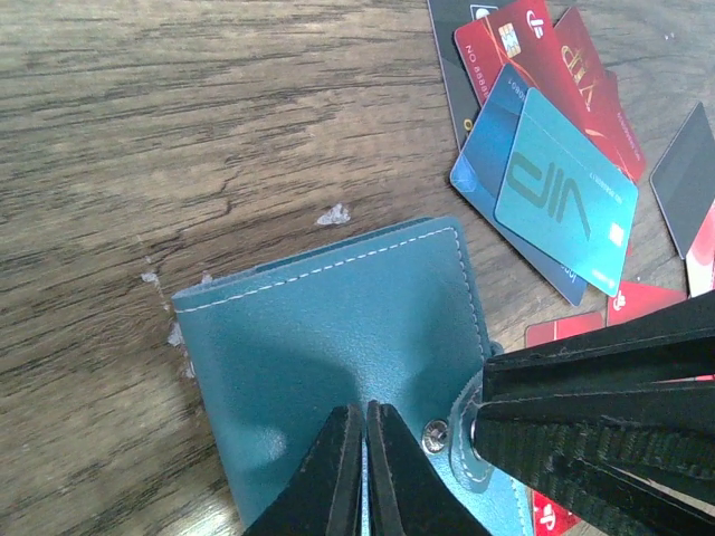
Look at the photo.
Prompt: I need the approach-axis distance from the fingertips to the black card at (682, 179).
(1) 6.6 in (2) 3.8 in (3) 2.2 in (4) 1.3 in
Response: (1) 6.6 in

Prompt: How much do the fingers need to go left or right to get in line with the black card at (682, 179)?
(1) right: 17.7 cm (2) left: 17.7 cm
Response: (1) right: 17.7 cm

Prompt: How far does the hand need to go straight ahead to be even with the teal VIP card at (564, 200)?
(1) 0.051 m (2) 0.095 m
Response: (2) 0.095 m

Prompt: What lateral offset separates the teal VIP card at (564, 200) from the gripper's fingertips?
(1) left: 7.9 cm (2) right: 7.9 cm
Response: (2) right: 7.9 cm

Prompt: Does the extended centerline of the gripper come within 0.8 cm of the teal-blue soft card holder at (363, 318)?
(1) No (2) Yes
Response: (1) No

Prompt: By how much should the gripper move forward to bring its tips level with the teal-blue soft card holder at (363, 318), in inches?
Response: 0.6 in

